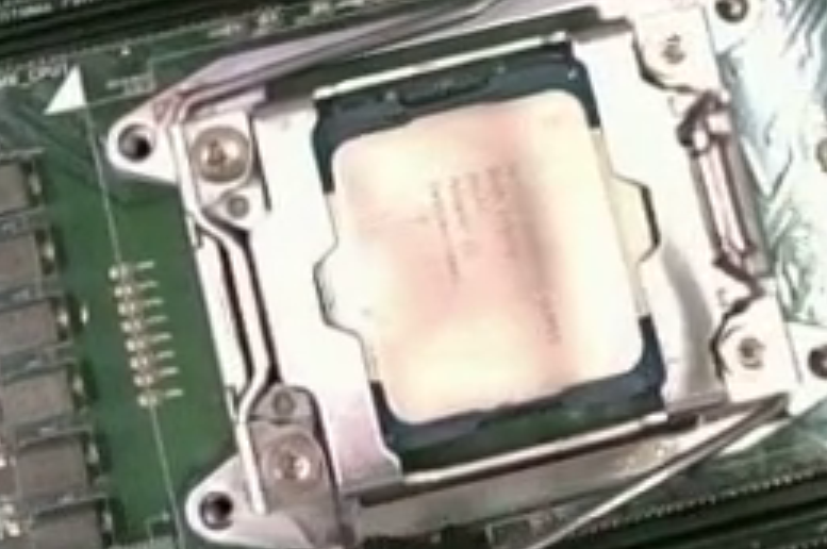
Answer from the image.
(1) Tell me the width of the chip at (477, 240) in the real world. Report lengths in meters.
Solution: Approx. 0.043 m.
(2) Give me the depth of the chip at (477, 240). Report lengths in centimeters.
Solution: Approx. 18.5 cm.
